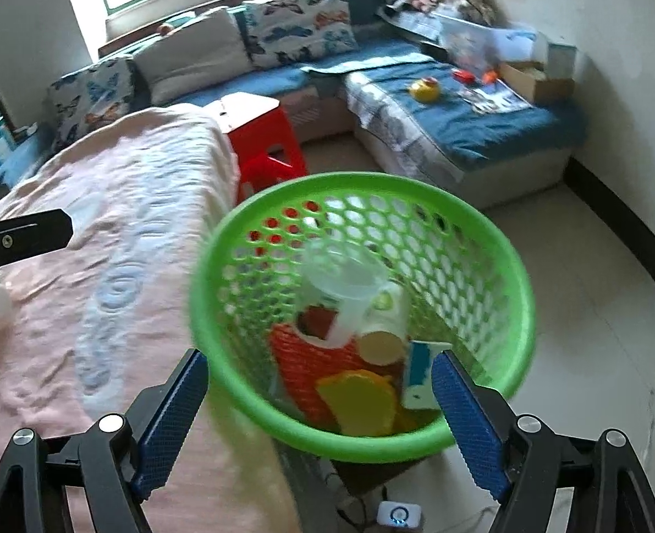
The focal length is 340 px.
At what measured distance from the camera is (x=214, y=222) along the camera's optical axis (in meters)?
0.324

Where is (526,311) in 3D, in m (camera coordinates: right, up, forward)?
(0.154, -0.035, 0.229)

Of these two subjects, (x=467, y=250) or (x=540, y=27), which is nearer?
(x=467, y=250)

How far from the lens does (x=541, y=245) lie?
3.352 feet

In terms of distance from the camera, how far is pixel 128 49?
4.789 feet

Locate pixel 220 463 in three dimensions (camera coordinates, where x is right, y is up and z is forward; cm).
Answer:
(-6.0, -11.1, 16.1)

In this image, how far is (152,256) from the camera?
0.872 ft

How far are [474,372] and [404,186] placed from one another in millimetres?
193

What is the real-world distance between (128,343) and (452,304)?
309 mm

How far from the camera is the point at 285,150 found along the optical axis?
3.122ft

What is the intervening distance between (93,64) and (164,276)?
2011mm

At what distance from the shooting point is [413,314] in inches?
16.04

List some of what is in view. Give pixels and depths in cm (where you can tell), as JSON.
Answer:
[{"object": "cardboard box", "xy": [537, 73], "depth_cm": 97.5}, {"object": "white paper cup", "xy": [385, 332], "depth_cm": 34.0}, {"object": "lit ring", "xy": [400, 514]}, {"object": "yellow toy", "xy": [423, 90], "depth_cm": 104.1}, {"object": "clear plastic cup", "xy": [345, 274]}, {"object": "green basket", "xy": [515, 349], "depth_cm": 21.4}]

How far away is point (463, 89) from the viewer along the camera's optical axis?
3.536 ft

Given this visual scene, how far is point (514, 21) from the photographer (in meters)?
1.054

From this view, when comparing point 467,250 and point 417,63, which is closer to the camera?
point 467,250

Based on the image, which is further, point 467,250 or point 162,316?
point 467,250

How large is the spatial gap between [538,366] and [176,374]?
946mm
